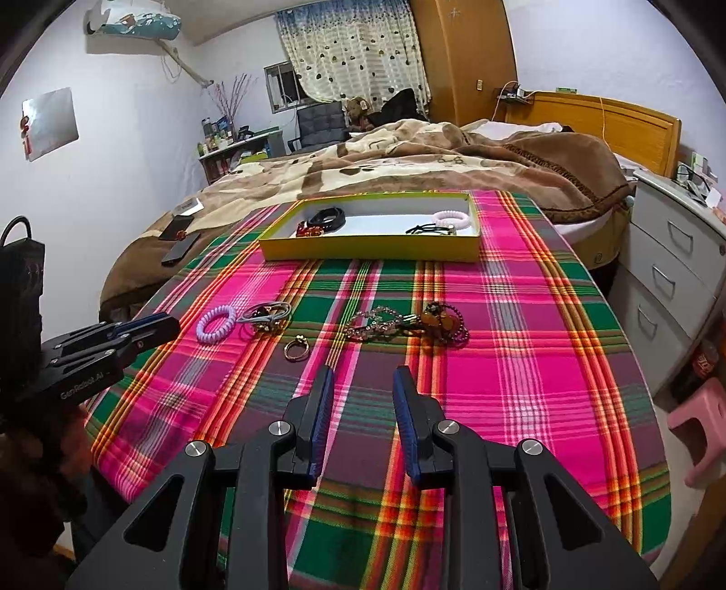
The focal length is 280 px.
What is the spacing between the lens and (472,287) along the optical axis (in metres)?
0.26

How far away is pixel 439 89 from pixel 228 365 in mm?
2512

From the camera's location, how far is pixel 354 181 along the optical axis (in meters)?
0.83

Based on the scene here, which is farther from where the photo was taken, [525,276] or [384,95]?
[384,95]

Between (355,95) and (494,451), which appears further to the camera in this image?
(355,95)

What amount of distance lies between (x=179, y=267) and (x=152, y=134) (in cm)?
183.6

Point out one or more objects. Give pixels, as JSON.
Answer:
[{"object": "clear bead bracelet", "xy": [377, 323]}, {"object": "amber bead bracelet", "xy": [443, 322]}, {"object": "pink stool", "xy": [712, 412]}]

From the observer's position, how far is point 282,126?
2330 mm

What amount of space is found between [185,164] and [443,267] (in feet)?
8.33

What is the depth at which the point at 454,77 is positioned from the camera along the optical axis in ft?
4.70

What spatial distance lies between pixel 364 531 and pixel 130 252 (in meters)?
0.95

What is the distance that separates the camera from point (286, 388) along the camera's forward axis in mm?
202

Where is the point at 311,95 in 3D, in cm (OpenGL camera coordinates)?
(-47.1, 198.1, -207.0)

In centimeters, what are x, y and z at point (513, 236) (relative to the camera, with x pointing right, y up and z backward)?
(20.6, 9.2, -32.8)

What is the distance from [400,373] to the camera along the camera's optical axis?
115 mm

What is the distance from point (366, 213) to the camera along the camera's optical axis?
44.4cm

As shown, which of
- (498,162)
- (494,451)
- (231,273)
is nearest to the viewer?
(494,451)

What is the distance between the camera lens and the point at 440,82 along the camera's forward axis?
5.488 feet
